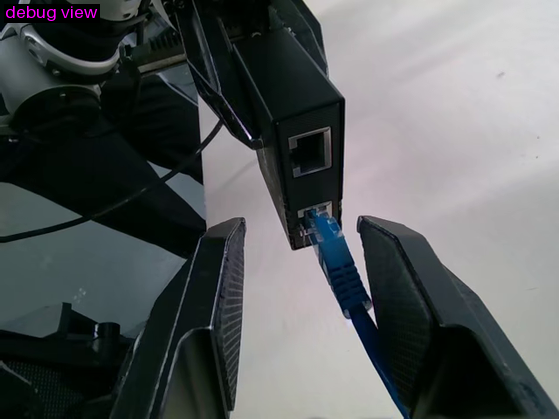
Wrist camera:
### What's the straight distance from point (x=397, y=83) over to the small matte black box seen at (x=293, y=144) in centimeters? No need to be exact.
22

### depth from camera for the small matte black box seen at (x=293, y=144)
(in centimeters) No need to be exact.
8

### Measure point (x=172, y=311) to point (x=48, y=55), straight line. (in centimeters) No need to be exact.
22

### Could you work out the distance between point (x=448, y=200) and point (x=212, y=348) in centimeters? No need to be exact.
18

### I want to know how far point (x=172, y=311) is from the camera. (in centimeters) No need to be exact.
6

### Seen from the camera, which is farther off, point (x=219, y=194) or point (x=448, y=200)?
point (x=219, y=194)

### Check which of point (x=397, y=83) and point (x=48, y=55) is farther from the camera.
point (x=397, y=83)

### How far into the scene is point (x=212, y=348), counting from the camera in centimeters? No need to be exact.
6

